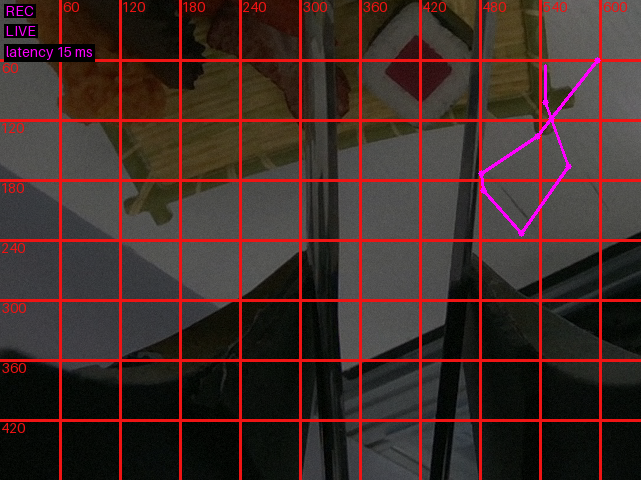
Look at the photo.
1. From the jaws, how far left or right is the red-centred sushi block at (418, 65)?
1.1 cm to the right or so.
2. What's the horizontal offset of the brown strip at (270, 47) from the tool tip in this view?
Maybe 5.2 cm to the left.
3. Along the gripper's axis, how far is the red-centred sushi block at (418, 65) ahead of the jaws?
Approximately 9.2 cm.
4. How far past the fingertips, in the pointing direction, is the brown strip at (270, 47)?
Roughly 10.9 cm ahead of the tips.
